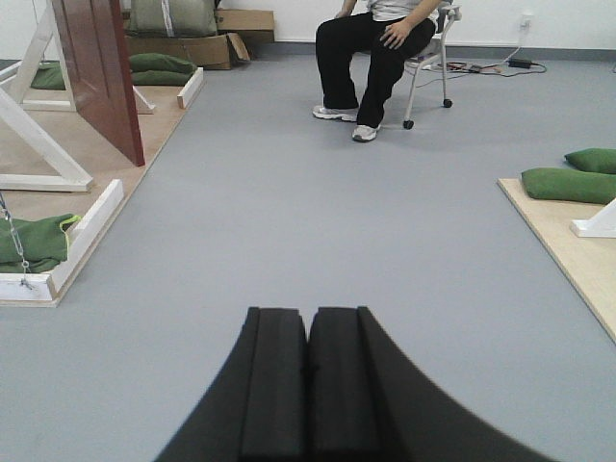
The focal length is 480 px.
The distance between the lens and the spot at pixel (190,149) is 2.42 m.
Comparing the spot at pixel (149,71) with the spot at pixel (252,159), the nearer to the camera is the spot at pixel (252,159).
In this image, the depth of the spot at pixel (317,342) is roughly 0.12 m.
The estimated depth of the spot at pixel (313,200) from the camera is 2.01 m.
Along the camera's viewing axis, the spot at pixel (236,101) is 3.09 m out.
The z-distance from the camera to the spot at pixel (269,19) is 3.79 m.
